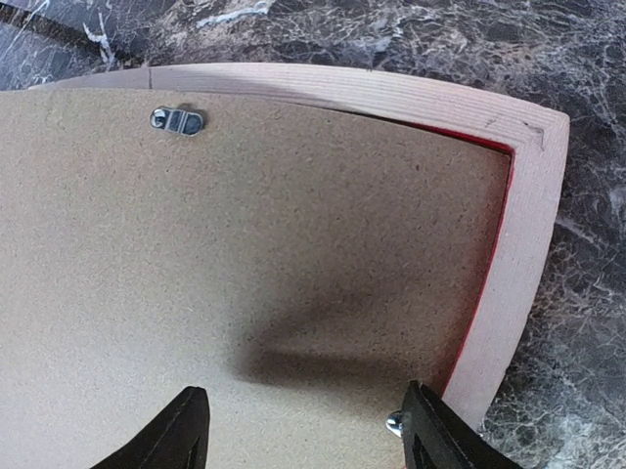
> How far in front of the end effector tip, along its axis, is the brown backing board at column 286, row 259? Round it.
Approx. 3 centimetres.
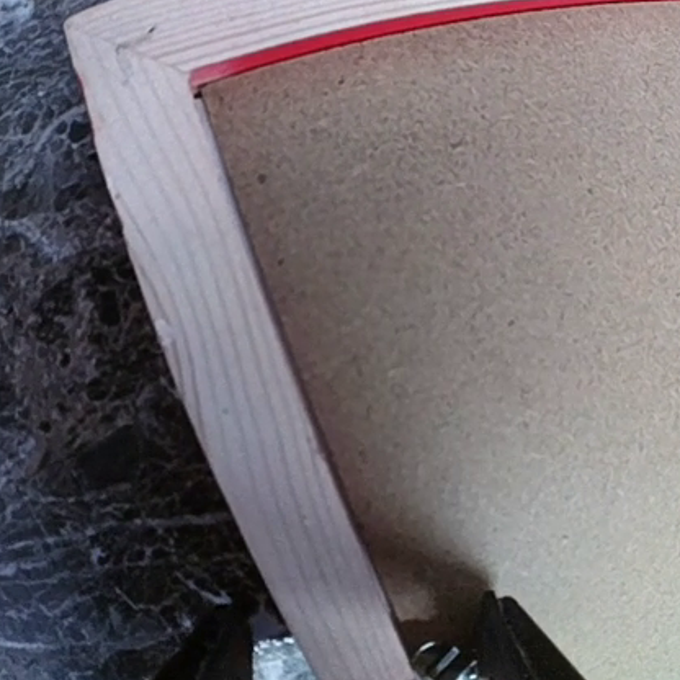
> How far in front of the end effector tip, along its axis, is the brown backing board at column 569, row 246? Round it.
Approx. 3 centimetres.
